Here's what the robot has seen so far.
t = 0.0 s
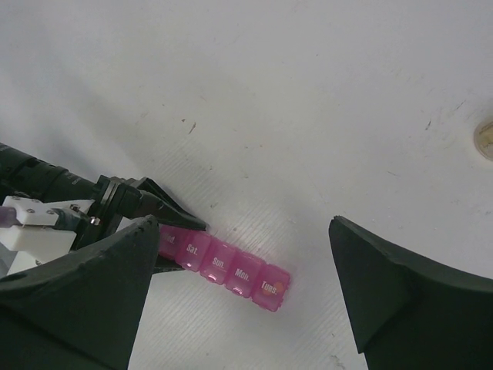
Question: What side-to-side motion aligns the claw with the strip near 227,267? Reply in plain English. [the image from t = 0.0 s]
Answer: My estimate is 1.8 cm left.

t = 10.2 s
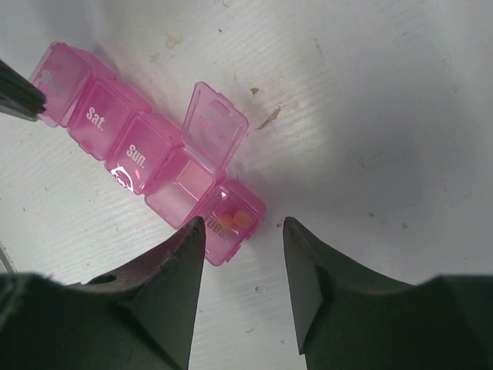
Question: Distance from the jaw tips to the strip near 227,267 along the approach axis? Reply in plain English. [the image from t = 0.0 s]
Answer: That'd be 4.5 cm.

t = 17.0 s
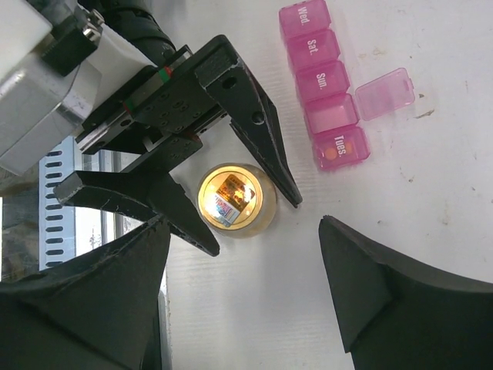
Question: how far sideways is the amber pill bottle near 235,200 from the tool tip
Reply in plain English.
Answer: 0.5 cm left, roughly.

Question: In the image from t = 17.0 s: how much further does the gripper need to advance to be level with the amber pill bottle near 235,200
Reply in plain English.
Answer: The amber pill bottle near 235,200 is 1.8 cm ahead.

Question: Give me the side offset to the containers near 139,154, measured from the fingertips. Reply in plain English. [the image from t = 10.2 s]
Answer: It's 5.5 cm left.

